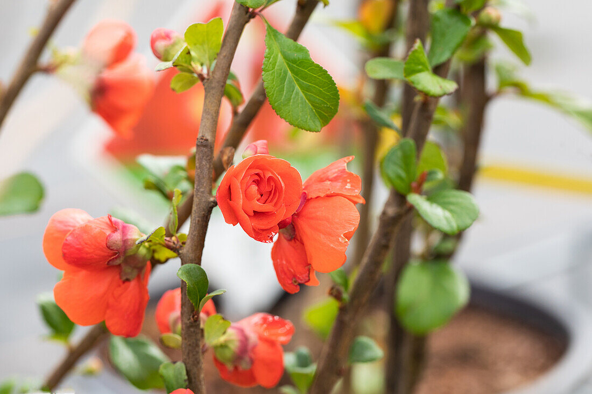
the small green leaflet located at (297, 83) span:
3.8 cm
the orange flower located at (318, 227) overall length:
4.7 cm
